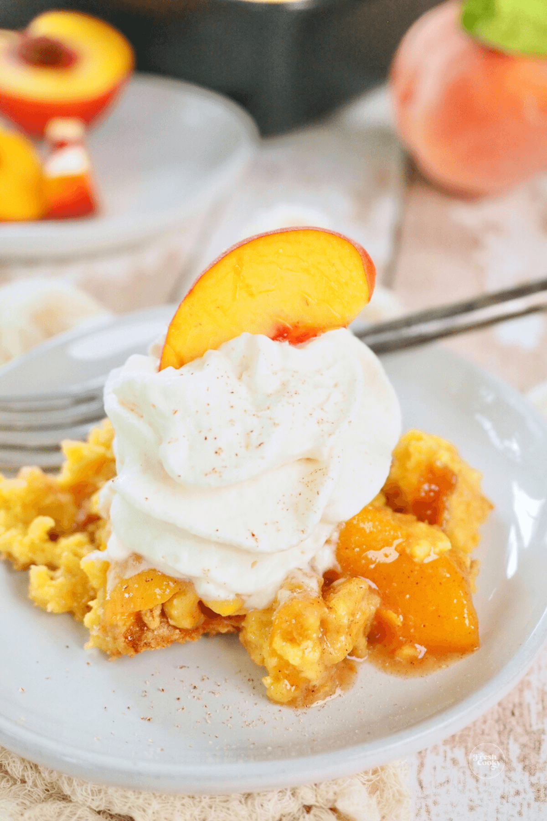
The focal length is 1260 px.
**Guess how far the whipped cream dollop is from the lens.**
12.4 inches

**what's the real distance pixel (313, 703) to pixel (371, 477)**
2.4 inches

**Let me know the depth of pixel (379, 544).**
12.9 inches

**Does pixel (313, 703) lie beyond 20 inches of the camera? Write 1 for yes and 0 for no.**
0

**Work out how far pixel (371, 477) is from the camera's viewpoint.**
13.0 inches

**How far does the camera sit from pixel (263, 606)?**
12.6 inches

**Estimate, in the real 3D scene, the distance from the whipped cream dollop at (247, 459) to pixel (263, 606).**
1.5 inches

